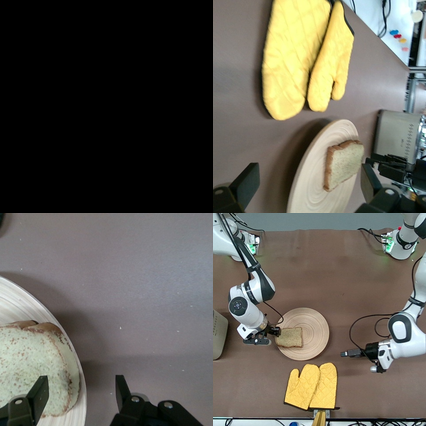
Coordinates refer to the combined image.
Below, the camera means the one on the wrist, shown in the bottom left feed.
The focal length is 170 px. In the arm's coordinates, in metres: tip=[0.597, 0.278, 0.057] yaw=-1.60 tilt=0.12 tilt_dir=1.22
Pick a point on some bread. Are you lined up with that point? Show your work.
Bread: at (8, 364)
Where the gripper would land: (85, 373)
Offset right in the image ≈ -0.085 m
Offset up in the image ≈ 0.011 m
Image right, in the arm's axes = (cos(yaw), sin(yaw)) = (cos(-1.60), sin(-1.60)) = (-0.029, -1.000)
Image up, in the arm's axes = (-sin(yaw), cos(yaw)) = (1.000, -0.029)
Move = offset right × image right + offset up × image up = -0.085 × (-0.029, -1.000) + 0.011 × (1.000, -0.029) = (0.013, 0.085) m
Goal = tip + move = (0.597, 0.278) + (0.013, 0.085) = (0.610, 0.363) m
Distance to move = √(0.013² + 0.085²) = 0.086 m
Lined up (within 0.02 m)? 0.086 ≥ 0.02, so no
